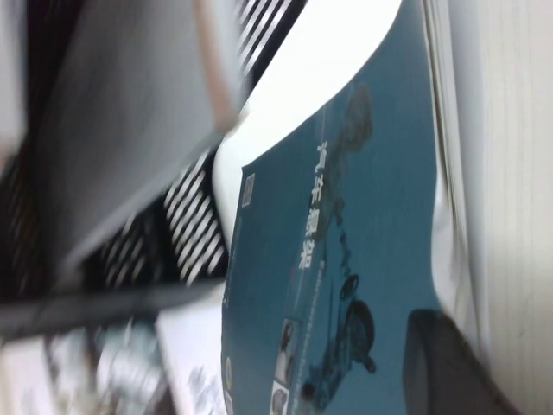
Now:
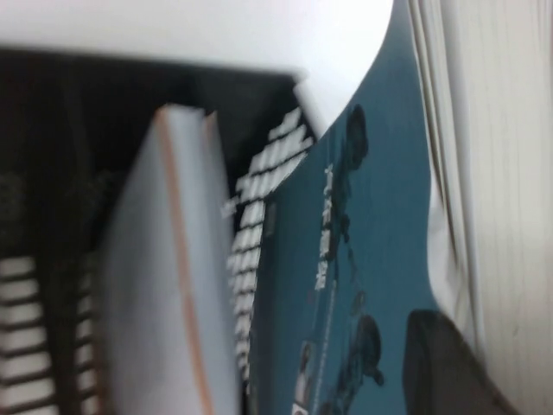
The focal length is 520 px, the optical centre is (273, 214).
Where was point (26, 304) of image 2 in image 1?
out of view
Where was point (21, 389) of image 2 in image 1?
out of view
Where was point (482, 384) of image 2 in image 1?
on the gripper
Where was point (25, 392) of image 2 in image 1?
out of view
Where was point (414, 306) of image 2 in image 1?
on the gripper
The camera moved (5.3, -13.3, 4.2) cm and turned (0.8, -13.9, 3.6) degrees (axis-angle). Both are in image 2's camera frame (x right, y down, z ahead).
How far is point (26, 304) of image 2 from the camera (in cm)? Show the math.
Same point in image 1: out of view, so can't triangulate
Estimated depth ≈ 47.9 cm
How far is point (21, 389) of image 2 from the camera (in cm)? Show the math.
Same point in image 1: out of view, so can't triangulate
Estimated depth ≈ 45.0 cm
